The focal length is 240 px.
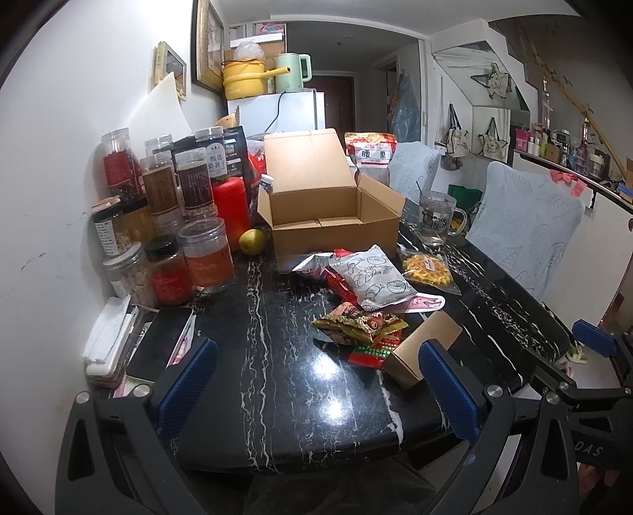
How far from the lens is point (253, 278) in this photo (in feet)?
1.413

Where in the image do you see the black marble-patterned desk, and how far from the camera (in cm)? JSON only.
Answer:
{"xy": [277, 376], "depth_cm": 25.8}

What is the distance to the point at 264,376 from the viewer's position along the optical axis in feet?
0.847

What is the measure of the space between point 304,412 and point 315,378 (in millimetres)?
45

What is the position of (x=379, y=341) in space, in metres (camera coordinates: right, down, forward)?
(0.079, 0.089, 0.281)

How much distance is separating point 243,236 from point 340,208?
0.287 meters

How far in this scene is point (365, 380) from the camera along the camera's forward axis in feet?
0.819

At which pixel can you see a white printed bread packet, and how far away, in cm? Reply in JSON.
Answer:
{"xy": [372, 281], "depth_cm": 29.7}

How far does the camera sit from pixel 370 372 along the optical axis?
0.259 metres

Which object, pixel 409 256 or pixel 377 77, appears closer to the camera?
pixel 409 256

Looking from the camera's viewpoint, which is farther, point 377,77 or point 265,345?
point 377,77

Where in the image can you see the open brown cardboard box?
[336, 222]

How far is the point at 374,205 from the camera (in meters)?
0.534

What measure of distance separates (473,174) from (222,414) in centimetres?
280.8

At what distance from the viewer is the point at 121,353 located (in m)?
0.246

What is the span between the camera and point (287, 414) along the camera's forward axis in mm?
217

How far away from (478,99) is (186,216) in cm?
282.8

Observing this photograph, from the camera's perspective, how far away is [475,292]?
0.363m

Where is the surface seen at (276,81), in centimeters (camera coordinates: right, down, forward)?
(-21.3, -101.1, 101.8)

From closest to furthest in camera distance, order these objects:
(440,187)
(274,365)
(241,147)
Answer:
(274,365), (241,147), (440,187)
